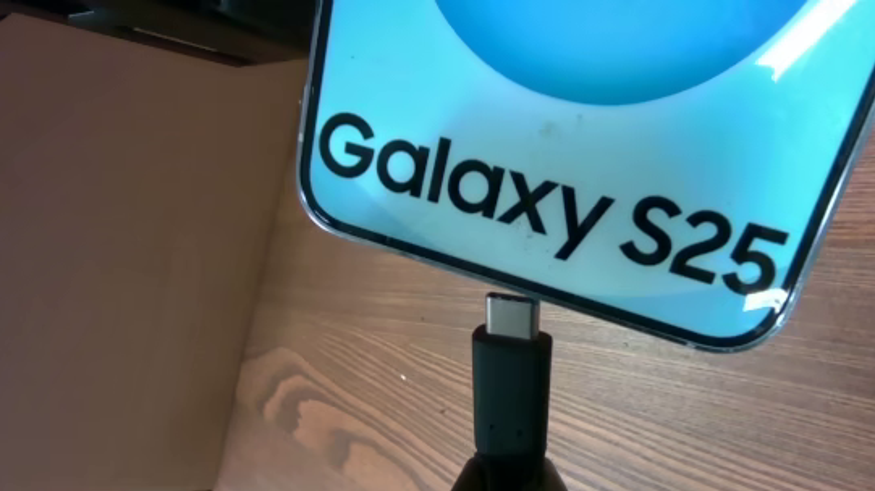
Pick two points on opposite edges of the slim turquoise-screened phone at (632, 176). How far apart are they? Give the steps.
Actual size ≈ 8.6 cm
Edge pixels: (298, 176), (849, 176)
Size in pixels = 849 - 298 = 551 px
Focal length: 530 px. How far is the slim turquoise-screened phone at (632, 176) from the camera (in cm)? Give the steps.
Depth = focal length · actual size / size in pixels = 530 · 8.6 / 551 = 8.3 cm
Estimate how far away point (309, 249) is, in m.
0.692
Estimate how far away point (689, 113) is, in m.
0.076
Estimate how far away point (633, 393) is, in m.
0.342
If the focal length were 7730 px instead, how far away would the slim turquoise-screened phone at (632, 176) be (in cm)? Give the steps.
Depth = focal length · actual size / size in pixels = 7730 · 8.6 / 551 = 120.6 cm
